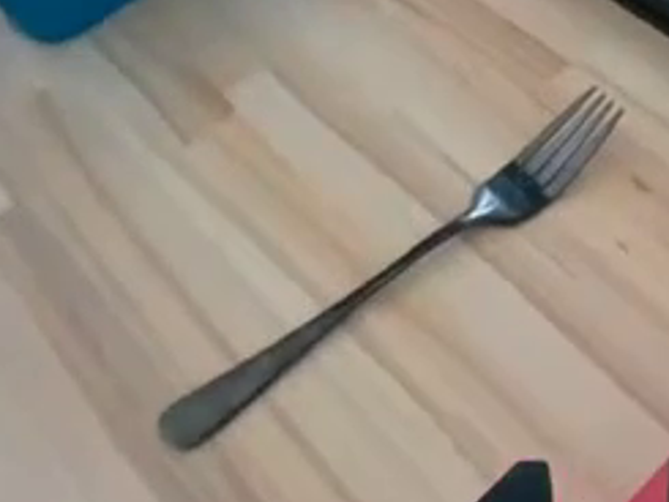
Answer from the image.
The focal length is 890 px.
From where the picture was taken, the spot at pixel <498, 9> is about 406mm away.
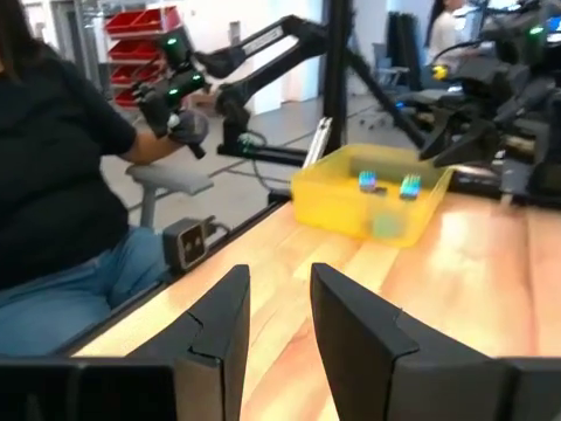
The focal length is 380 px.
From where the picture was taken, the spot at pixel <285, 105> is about 5421mm away.
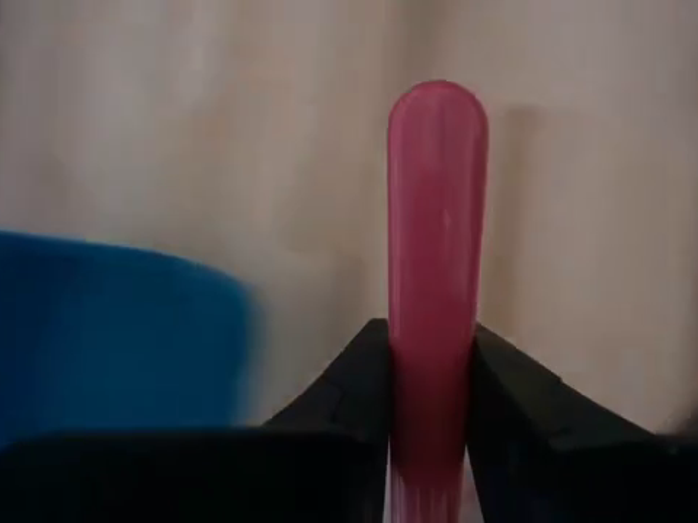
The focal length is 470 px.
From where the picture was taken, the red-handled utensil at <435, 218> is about 79mm away.
